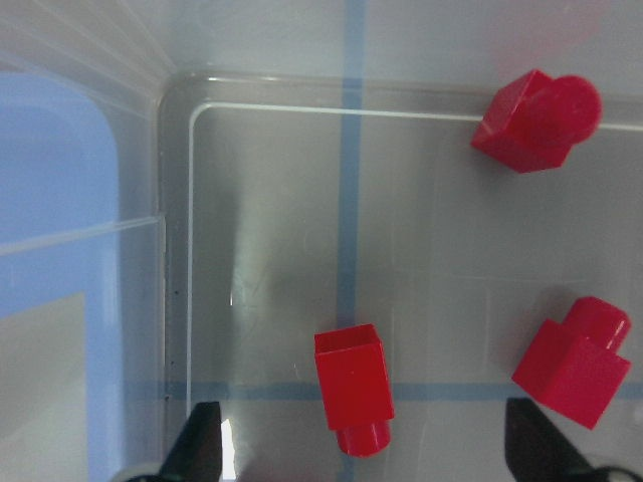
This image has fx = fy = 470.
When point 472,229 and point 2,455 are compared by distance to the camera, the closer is point 2,455.
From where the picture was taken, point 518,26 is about 182 mm away.
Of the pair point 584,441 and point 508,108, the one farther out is point 584,441.
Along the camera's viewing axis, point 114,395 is 202 mm out.
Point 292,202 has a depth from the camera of 237 mm.
